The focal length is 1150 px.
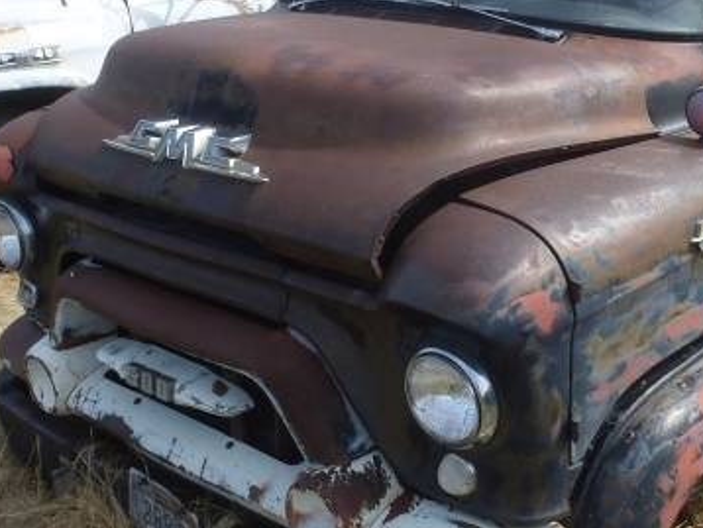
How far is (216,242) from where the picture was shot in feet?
9.05

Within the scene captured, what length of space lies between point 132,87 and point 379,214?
1.13 meters

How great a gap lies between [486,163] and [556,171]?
0.18 meters

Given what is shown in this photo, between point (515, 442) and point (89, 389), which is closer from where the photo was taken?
point (515, 442)

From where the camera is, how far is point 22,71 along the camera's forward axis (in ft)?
19.0

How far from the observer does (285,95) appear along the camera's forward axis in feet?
9.10

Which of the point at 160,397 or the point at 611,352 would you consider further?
the point at 160,397

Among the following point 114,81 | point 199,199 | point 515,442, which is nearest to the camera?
point 515,442

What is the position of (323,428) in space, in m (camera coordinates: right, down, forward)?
(-0.06, 0.35, 2.47)

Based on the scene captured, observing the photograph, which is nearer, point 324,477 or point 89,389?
point 324,477

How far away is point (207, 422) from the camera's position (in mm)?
2969

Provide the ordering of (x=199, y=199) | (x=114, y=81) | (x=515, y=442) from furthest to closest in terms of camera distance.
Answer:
1. (x=114, y=81)
2. (x=199, y=199)
3. (x=515, y=442)

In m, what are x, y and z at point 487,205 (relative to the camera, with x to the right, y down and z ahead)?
(0.28, -0.12, 2.37)

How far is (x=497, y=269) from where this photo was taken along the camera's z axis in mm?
2202

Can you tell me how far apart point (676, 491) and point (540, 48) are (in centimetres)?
119

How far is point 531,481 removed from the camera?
2.30 meters

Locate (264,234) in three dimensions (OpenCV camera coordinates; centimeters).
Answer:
(-19, -7, 256)

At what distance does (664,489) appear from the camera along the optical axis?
2.38m

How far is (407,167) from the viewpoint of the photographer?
249 centimetres

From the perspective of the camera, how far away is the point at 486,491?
2318mm

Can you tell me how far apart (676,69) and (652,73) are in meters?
0.09

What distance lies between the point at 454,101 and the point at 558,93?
1.02ft

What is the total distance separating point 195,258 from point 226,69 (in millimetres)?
513
